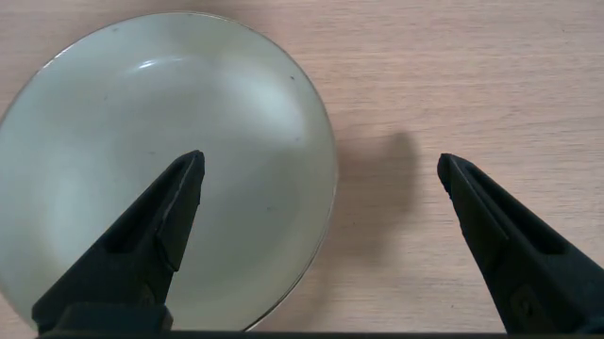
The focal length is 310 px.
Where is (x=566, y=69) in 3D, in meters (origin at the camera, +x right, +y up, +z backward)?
(0.145, 0.054, -0.163)

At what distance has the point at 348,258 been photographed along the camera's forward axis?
0.156 m

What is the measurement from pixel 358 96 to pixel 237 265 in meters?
0.108

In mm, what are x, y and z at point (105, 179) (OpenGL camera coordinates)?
(-103, -5, -161)

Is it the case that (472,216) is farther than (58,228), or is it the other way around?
(58,228)

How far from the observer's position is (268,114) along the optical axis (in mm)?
159

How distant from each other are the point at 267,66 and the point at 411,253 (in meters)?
0.120

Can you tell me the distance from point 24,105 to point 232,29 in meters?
0.106

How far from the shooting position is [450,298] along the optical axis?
0.501 feet

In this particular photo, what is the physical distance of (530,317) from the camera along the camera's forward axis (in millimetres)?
75

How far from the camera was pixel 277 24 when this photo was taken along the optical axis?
0.174m

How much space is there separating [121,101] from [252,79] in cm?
7.2

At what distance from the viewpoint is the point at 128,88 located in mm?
164

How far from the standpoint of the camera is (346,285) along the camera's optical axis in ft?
0.507

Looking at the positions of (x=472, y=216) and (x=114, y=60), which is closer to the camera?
(x=472, y=216)

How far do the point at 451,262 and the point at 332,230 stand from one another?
0.062 metres

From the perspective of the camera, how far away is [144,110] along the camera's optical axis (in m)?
0.165

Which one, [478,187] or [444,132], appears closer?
[478,187]

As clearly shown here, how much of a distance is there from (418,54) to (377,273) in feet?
0.394

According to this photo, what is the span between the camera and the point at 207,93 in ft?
0.537

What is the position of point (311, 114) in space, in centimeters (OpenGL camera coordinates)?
(0.6, 2.7, -15.0)
